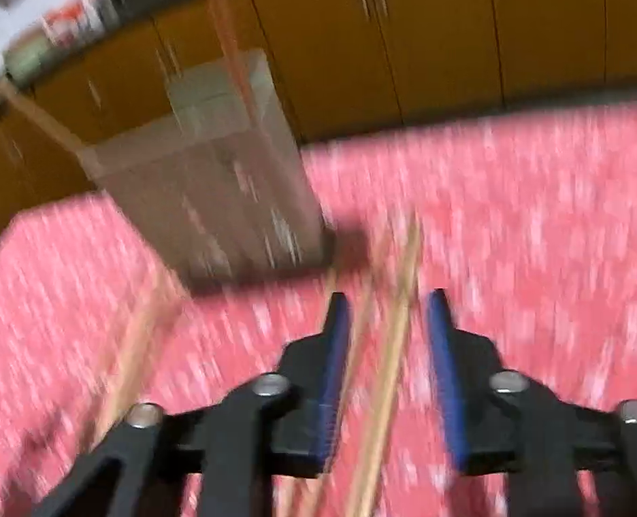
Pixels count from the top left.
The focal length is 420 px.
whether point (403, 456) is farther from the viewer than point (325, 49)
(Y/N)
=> N
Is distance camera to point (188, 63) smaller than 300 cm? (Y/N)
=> Y
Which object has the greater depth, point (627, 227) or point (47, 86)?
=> Probably point (47, 86).
